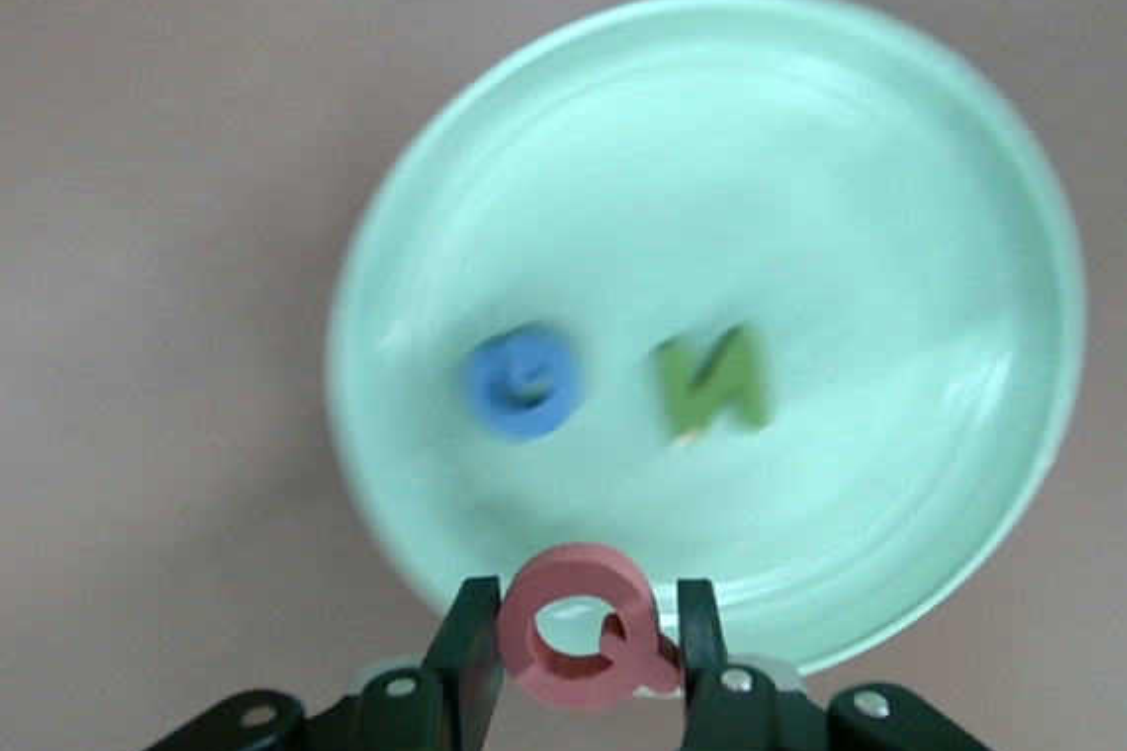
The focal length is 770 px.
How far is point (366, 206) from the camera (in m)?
0.205
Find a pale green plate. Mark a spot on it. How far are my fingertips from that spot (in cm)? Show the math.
Where the fingertips would meet: pixel (586, 617), depth ≈ 16.4 cm
Pale green plate: pixel (696, 163), depth ≈ 20.6 cm
Ahead = object depth − fingertip depth = 20.6 − 16.4 = 4.2 cm
Right of the fingertips ≈ 2.7 cm
Down from the fingertips ≈ -10.7 cm
Total distance = √(ahead² + right² + down²) = √(4.2² + 2.7² + (-10.7)²) = 11.8 cm
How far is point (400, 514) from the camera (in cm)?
21.1
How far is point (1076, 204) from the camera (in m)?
0.220
